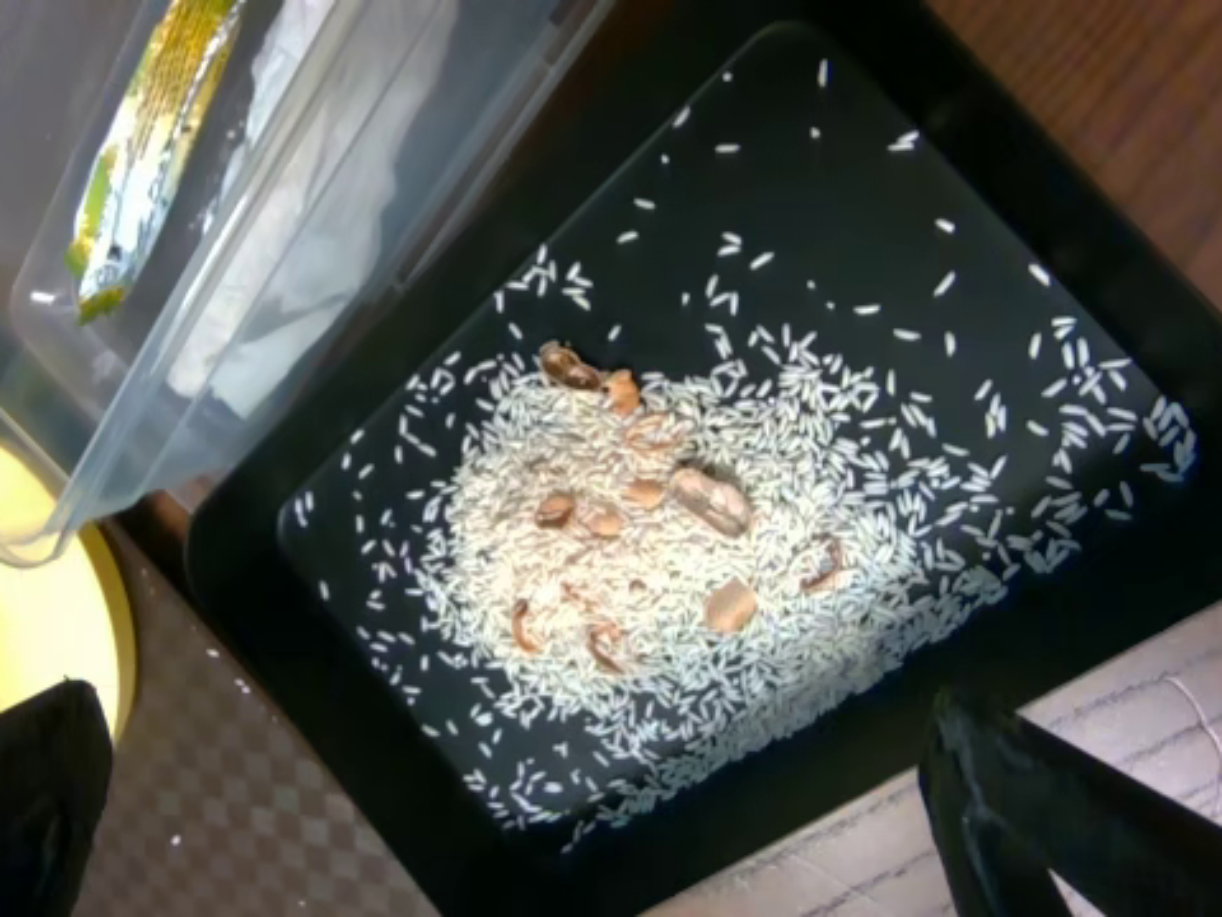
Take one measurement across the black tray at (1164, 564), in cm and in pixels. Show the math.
Physical size ~ 28.2 cm
Opposite edges: (393, 846), (1085, 185)
Size in pixels = sqrt((1085 - 393)**2 + (846 - 185)**2) = 957 px
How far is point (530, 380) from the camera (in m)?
0.268
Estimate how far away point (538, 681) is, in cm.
28.6
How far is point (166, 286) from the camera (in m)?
0.301
